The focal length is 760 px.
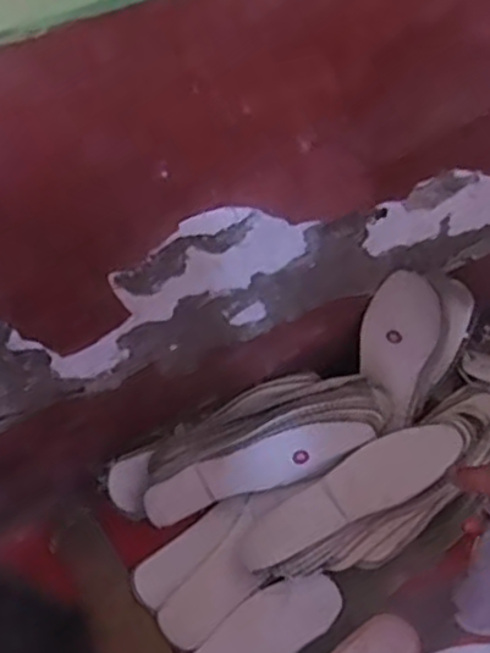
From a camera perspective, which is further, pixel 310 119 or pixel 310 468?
pixel 310 468

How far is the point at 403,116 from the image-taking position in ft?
1.70

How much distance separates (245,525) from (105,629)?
0.528ft

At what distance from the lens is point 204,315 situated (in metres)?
0.62

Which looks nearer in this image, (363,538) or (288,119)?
(288,119)

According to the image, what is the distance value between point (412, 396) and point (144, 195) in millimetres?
375

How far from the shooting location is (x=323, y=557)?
0.66 metres

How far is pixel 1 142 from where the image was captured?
1.352 ft

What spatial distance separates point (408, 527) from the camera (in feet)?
2.22

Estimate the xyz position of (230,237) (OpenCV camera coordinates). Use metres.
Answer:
(-0.010, -0.061, 0.541)

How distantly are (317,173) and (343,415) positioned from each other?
0.25m

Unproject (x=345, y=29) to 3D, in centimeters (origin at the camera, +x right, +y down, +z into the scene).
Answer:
(5.8, -16.6, 44.9)

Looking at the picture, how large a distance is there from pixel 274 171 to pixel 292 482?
327mm

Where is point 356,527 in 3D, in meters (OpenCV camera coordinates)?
(0.102, 0.184, 0.669)

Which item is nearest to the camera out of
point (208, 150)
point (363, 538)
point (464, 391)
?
point (208, 150)

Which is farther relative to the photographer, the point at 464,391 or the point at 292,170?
the point at 464,391

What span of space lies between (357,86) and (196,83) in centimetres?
10.9

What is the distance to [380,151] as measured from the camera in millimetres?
536

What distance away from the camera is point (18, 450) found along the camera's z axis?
67.1cm

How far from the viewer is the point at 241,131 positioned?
475mm

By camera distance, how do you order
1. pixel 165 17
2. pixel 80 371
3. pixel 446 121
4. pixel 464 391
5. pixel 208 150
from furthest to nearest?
pixel 464 391
pixel 80 371
pixel 446 121
pixel 208 150
pixel 165 17

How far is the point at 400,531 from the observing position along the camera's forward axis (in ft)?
2.22

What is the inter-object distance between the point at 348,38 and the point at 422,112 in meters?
0.09
